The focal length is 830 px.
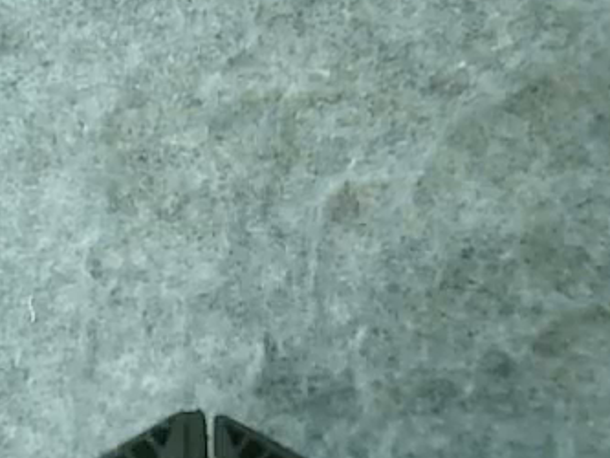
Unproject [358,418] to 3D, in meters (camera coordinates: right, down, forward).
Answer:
(0.010, 0.035, 0.150)

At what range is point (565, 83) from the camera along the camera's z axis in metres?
0.171

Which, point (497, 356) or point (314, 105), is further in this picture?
point (314, 105)

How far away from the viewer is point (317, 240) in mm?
164

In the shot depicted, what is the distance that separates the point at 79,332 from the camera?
0.532 feet

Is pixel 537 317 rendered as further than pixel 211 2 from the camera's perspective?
No

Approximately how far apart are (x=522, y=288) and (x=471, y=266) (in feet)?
0.033

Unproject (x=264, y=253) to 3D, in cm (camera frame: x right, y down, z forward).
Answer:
(-0.8, 0.5, 16.4)

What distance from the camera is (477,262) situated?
15.9 centimetres

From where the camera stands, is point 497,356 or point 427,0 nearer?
point 497,356

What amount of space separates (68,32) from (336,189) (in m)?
0.073

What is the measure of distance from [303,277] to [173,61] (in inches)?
2.29

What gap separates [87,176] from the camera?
175 mm

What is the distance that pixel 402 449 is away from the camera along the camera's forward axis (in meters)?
0.147

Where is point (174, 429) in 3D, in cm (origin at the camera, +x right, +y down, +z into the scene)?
(-1.9, 3.0, 12.1)

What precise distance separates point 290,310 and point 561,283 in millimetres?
50

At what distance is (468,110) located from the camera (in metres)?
0.171

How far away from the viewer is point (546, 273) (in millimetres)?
157

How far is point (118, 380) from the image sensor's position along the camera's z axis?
0.158 m

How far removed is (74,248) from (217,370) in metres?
0.041

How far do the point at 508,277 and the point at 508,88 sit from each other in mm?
40
